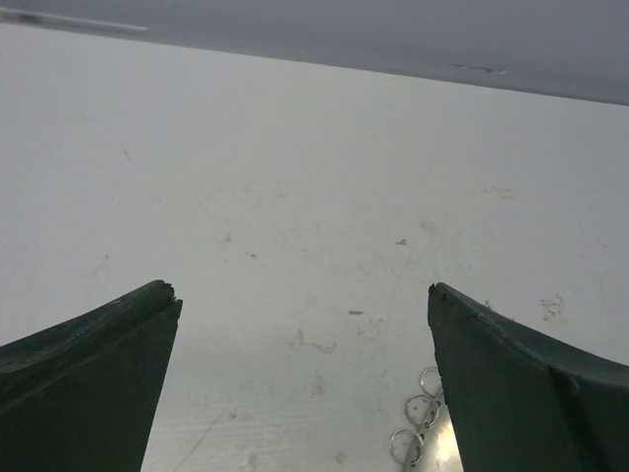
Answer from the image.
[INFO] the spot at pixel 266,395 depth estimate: 296 millimeters
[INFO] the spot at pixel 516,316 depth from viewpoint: 380 millimeters
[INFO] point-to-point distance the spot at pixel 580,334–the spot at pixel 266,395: 288 millimeters
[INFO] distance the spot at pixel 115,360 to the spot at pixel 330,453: 221 millimeters
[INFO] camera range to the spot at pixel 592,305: 405 millimeters
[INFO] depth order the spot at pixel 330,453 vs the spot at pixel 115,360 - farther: The spot at pixel 330,453
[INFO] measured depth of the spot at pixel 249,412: 287 millimeters
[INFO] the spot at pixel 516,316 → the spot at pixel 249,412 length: 249 millimeters
